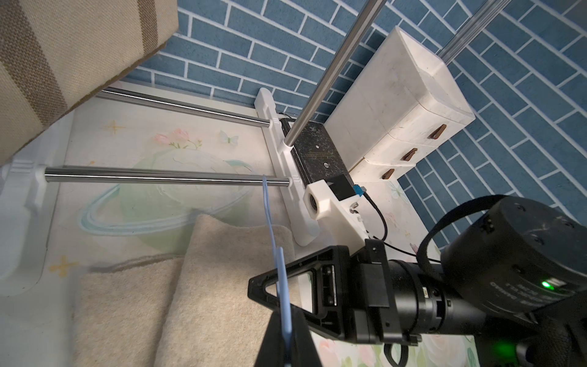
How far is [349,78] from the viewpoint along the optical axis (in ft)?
1.985

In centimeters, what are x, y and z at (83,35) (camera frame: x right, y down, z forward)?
(-18.9, -14.1, 19.2)

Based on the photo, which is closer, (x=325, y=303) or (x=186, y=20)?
(x=325, y=303)

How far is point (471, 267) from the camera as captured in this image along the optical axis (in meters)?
0.140

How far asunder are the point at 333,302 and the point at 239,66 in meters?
0.496

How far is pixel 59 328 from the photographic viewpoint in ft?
0.685

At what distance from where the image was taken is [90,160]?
0.299 m

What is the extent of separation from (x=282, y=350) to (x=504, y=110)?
2.586 ft

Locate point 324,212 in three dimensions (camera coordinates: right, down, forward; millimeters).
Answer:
(37, 15, 205)

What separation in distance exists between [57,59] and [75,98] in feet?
0.135

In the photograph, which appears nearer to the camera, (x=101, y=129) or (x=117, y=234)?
(x=117, y=234)

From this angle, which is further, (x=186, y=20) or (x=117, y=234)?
(x=186, y=20)

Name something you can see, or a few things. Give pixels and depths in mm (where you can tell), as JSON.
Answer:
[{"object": "blue hanger", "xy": [270, 220]}, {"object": "scarf", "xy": [222, 285], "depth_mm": 269}]

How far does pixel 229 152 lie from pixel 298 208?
182 millimetres

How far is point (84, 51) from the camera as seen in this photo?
0.200 metres

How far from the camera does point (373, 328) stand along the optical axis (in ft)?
0.446

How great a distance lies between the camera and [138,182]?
292 mm

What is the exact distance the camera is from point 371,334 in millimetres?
134
